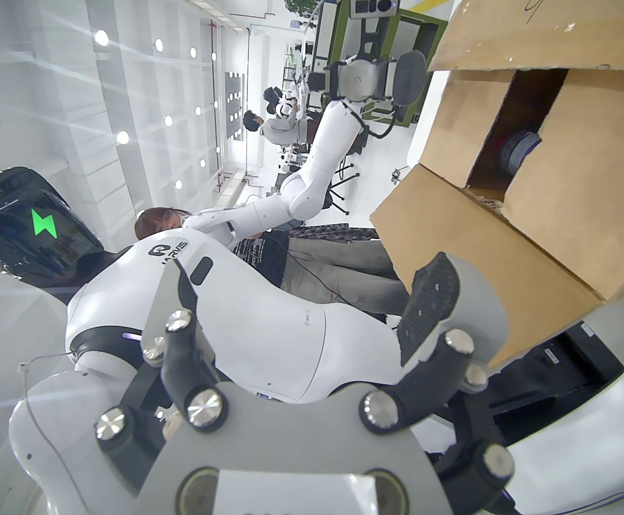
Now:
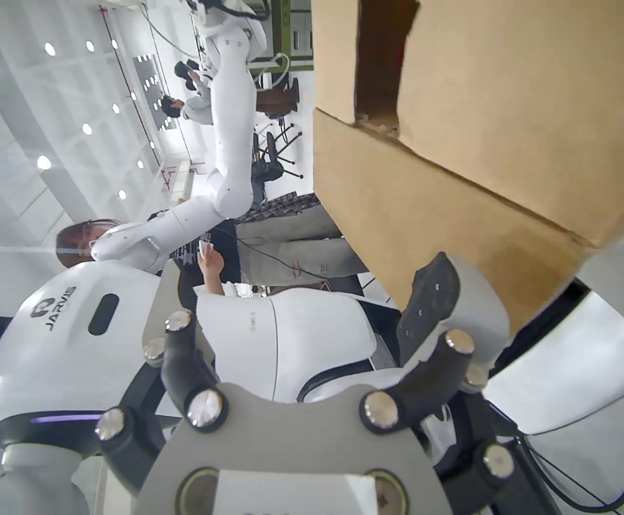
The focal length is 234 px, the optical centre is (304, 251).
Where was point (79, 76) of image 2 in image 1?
[177, 75]
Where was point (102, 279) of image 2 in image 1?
[205, 244]
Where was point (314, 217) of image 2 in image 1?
[361, 250]
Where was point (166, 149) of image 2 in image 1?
[228, 156]
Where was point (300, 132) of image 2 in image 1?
[358, 174]
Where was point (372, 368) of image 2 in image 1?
hidden
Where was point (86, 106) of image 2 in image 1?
[174, 101]
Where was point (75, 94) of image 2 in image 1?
[168, 89]
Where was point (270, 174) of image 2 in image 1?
hidden
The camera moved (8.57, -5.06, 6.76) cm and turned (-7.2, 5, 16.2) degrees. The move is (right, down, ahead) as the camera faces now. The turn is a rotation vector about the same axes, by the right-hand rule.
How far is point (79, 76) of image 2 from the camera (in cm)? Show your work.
In image 1: (177, 75)
Lens distortion: too large to triangulate
Depth: about 401.4 cm
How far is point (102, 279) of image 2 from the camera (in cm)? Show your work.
In image 1: (205, 244)
Lens distortion: too large to triangulate
Depth: about 36.1 cm
